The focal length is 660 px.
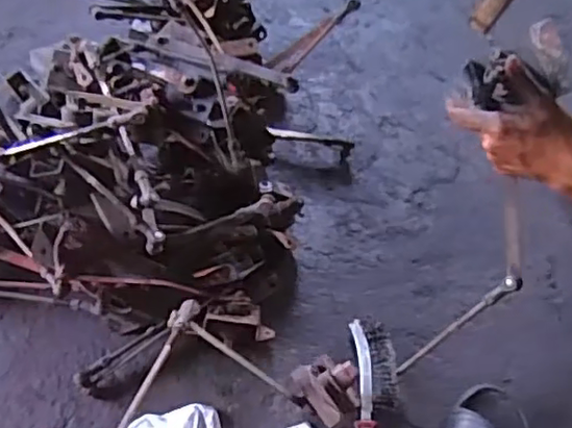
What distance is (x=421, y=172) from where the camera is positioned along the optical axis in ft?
3.49

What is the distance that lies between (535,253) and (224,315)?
0.47m

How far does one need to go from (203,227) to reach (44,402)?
0.30 metres

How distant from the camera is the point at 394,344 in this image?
0.89 m

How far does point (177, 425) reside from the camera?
839 mm

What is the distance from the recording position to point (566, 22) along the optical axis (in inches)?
49.38

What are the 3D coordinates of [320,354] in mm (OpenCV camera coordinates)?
(47, 192, 889)

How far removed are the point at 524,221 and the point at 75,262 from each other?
2.129ft

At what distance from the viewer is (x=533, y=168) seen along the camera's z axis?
69.3cm

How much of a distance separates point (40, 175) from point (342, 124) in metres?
0.48

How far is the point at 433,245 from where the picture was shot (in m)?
0.99

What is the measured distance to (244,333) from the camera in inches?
33.90

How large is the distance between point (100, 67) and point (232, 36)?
0.28 metres

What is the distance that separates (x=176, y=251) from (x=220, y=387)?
190 mm

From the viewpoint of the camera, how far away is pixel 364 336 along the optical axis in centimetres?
89.4

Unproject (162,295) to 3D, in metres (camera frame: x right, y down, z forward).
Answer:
(-0.168, 0.111, 0.888)

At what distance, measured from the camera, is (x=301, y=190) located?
1013 millimetres

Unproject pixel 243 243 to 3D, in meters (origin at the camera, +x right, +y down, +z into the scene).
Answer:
(-0.058, 0.040, 0.885)
